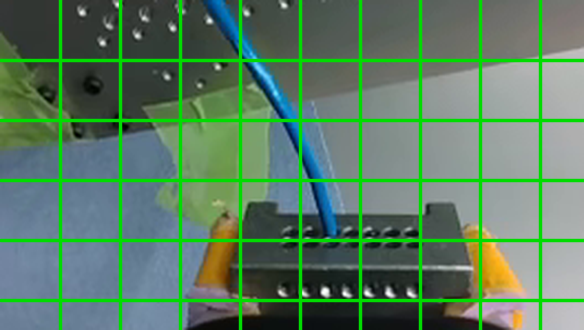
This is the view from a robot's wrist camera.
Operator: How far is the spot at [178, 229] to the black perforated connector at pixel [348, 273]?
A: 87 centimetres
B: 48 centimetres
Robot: B: 48 centimetres
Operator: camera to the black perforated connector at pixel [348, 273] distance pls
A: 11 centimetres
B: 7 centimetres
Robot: A: 11 centimetres
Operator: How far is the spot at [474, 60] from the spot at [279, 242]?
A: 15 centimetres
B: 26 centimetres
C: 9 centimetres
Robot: B: 26 centimetres
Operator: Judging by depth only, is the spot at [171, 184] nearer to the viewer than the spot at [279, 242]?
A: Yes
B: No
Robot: B: No
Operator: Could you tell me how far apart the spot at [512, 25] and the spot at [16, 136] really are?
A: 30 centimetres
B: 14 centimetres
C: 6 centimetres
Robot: A: 30 centimetres
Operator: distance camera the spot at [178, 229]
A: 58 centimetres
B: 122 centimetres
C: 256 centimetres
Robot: A: 58 centimetres
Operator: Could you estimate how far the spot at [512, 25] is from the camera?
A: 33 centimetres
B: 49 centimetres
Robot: A: 33 centimetres
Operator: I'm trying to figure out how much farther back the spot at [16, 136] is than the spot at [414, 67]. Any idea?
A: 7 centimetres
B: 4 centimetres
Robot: A: 7 centimetres
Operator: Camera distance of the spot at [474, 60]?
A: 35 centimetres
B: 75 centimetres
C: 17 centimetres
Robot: A: 35 centimetres
